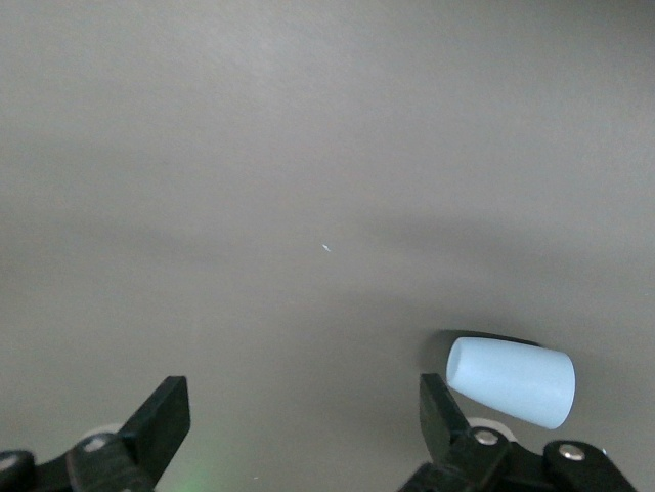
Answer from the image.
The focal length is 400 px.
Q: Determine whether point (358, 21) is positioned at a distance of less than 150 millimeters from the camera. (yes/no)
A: No
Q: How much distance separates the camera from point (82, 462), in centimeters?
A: Approximately 10.0 centimeters.
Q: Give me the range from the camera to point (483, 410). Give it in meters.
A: 0.468 meters, roughly.
